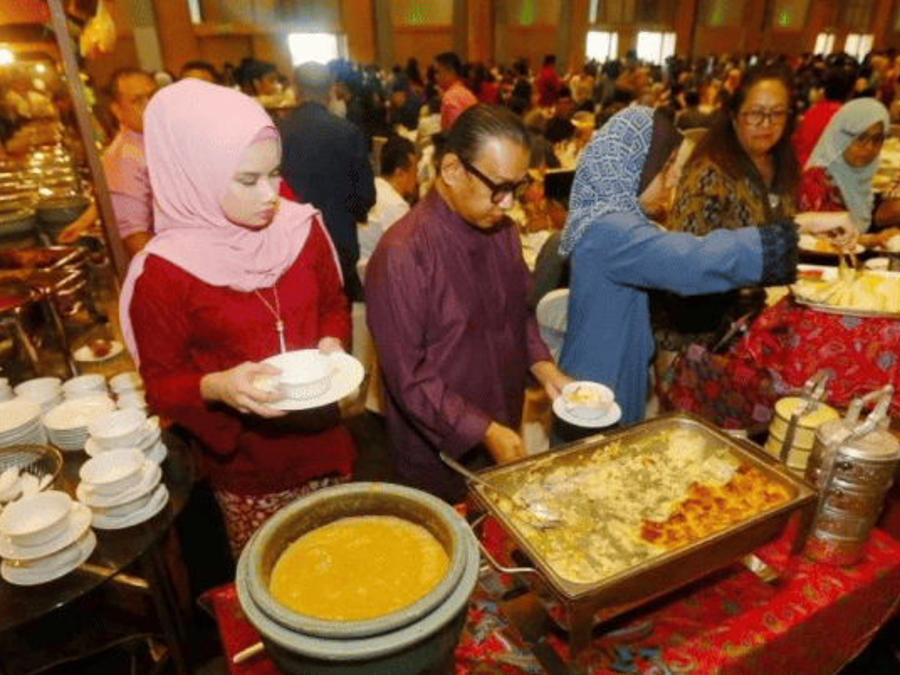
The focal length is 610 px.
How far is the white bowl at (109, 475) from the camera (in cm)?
151.3
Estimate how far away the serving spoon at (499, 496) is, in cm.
117.6
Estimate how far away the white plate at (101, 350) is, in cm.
352.7
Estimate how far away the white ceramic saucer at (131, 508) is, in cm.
154.1
